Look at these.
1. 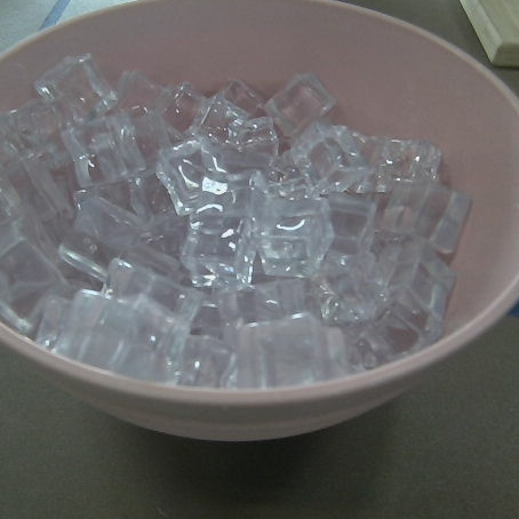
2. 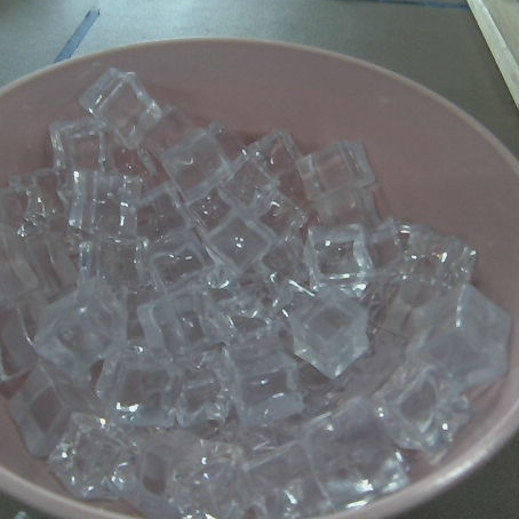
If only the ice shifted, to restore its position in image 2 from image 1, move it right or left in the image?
left
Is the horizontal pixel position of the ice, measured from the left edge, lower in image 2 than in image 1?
yes
